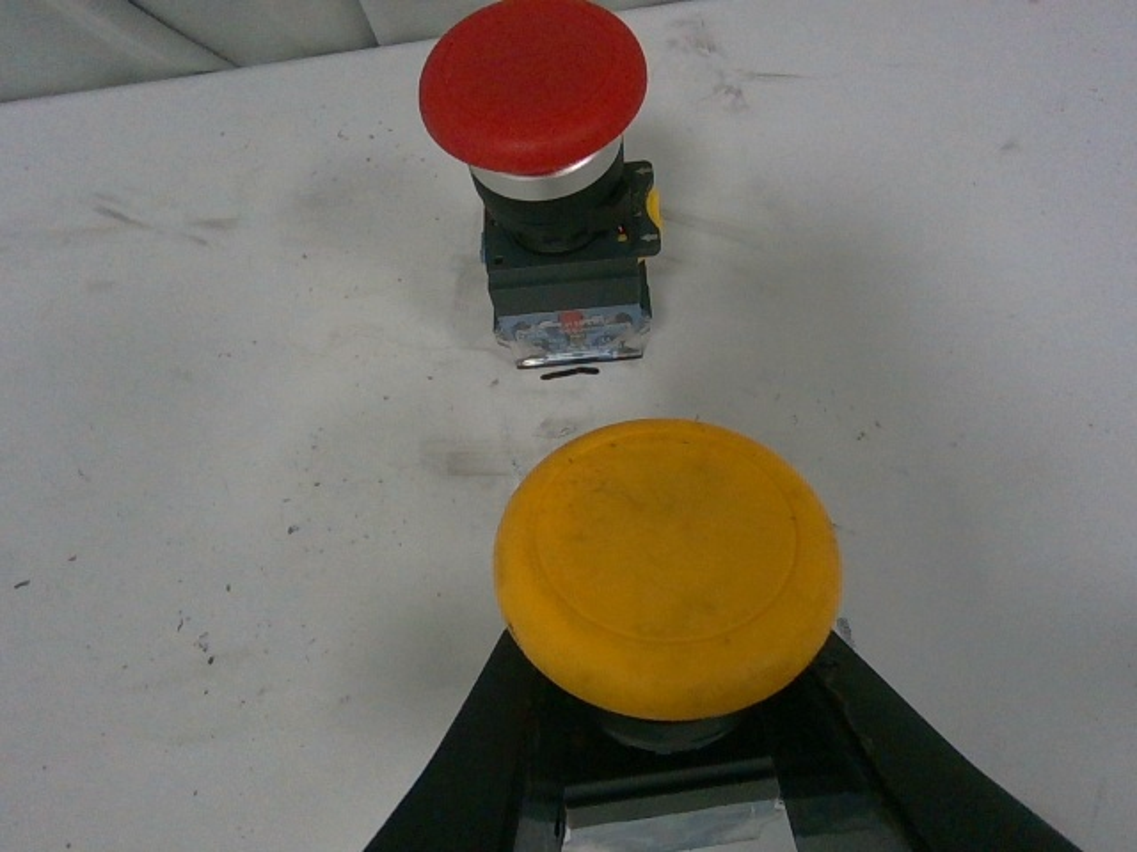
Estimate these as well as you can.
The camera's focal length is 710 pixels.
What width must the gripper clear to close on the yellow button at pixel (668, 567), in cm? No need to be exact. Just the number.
4

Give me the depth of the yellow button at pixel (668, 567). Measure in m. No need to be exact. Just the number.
0.07

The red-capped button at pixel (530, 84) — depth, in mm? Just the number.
115

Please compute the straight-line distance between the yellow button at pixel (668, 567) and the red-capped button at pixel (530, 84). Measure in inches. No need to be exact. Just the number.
3

